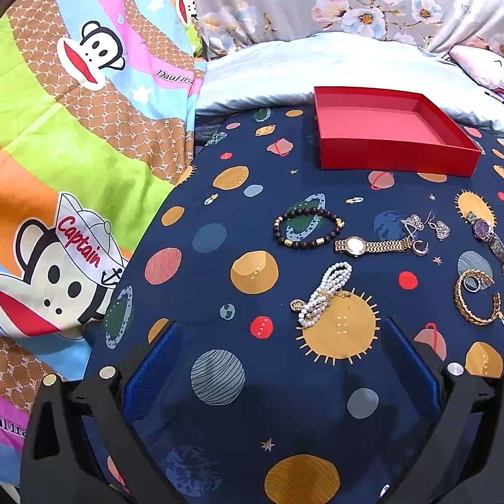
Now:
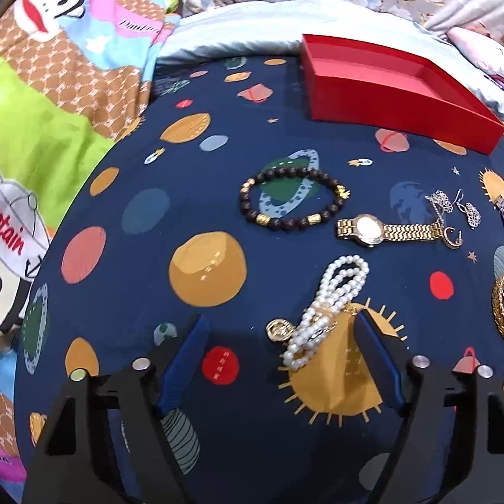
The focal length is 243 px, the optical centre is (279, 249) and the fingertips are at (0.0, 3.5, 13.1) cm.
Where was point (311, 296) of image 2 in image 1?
[316, 286]
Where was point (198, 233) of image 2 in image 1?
[247, 252]
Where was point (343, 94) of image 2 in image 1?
[343, 149]
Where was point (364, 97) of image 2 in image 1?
[360, 150]
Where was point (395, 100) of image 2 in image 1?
[382, 148]
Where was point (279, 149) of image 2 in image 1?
[298, 193]
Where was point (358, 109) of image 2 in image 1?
[356, 158]
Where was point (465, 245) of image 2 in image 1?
[431, 252]
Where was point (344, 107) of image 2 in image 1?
[345, 158]
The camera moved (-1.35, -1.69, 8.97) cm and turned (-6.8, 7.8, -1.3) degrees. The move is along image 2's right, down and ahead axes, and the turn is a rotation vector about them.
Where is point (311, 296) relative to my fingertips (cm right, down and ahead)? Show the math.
In image 1: (316, 286)
Lens distortion: small
Without the rotation = (316, 286) rotated by (6.8, -7.8, 1.3) degrees = (282, 257)
Parallax in y = 257 - 296 = -39 px
Pixels from centre = 257 - 249 = 8 px
Depth = (focal length · move down - pixels from centre · move ahead) / parallax = (243 · (-1.69) - 8 · 8.97) / (-39) = (-410.67 - 71.76) / (-39) = -482.43 / (-39) = 12.4 cm
Right of the camera = (x - centre x) · depth / focal length = (311 - 279) · 12.4 / 243 = 1.6 cm
Down from the camera = (y - centre y) · depth / focal length = (296 - 249) · 12.4 / 243 = 2.4 cm
From the fingertips = (right, down, depth) - fingertips = (1.6, 2.4, 12.4) - (0.0, 3.5, 13.1) = (1.6, -1.1, -0.7) cm
If I closed now, would that point be between the fingertips? maybe
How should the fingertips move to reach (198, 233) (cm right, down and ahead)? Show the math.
In image 1: (247, 252)
Lens distortion: too large to triangulate
Depth by eye ≈ 14.6 cm
Right of the camera ≈ -5.1 cm
Down from the camera ≈ -1.0 cm
From the fingertips = (right, down, depth) - fingertips = (-5.1, -1.0, 14.6) - (0.0, 3.5, 13.1) = (-5.1, -4.5, 1.5) cm
If I closed now, would that point be between the fingertips? no
